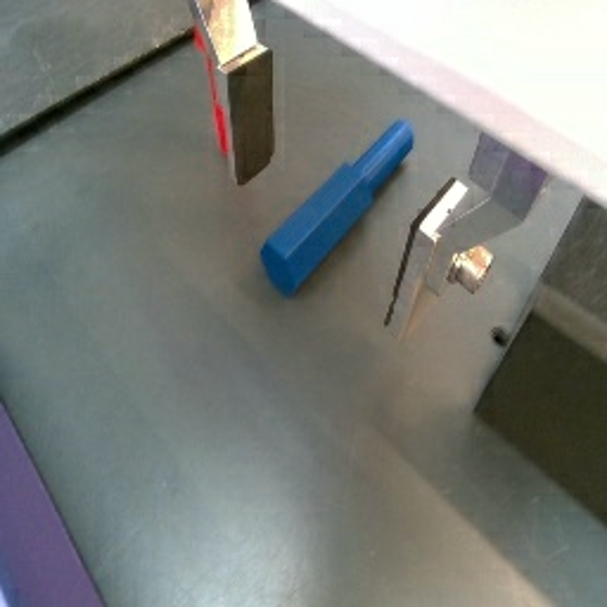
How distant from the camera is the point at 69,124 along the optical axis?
238 mm

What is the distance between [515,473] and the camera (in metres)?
0.13

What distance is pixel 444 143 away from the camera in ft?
0.71

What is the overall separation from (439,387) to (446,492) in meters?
0.03

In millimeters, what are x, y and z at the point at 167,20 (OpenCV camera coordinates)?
(-96, -159, 273)

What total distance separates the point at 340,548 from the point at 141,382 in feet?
0.29

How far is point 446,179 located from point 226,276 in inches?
4.93

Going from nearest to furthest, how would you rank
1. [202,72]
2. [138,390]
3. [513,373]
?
[513,373] < [138,390] < [202,72]

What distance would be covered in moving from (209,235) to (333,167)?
75 mm

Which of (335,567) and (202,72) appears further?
(202,72)

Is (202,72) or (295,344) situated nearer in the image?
(295,344)

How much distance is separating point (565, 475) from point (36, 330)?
0.21m

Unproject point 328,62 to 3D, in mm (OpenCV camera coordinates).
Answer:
(23, -131, 265)

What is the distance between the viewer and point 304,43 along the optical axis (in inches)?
11.00

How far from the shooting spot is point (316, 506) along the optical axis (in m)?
0.12

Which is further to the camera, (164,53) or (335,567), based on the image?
(164,53)

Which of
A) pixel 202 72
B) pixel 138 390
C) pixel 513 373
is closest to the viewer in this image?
pixel 513 373

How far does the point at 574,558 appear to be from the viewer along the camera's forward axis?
116mm

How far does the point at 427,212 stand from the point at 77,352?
5.69 inches

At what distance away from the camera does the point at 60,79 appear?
9.30 inches

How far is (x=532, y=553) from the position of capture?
0.382ft

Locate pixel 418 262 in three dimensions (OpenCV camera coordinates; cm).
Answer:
(3.7, -1.0, 11.2)

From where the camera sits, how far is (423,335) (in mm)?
156
